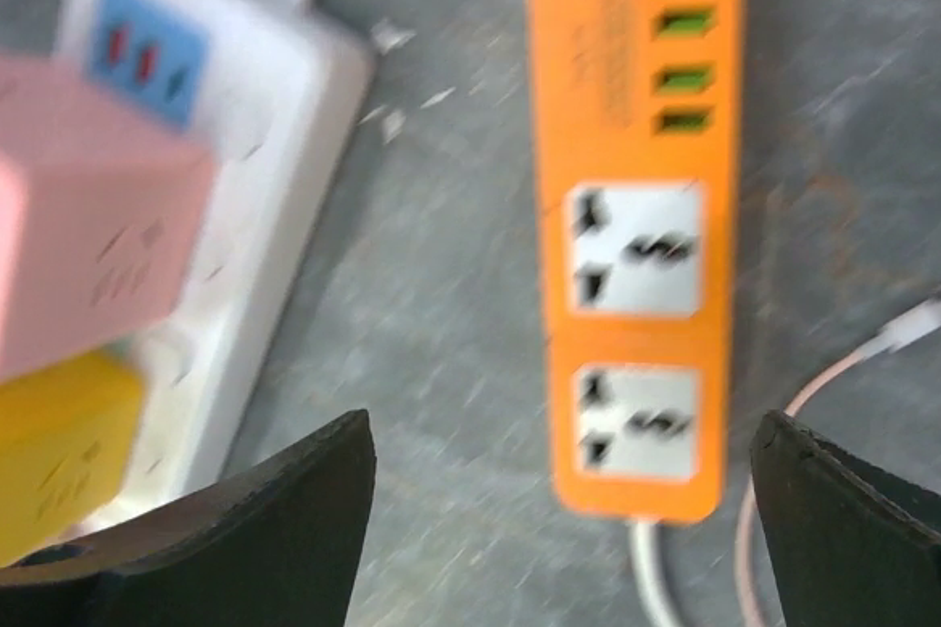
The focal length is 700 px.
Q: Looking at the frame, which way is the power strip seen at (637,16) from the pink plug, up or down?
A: up
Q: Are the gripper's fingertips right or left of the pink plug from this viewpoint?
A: right
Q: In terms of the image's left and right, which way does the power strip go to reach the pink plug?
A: left
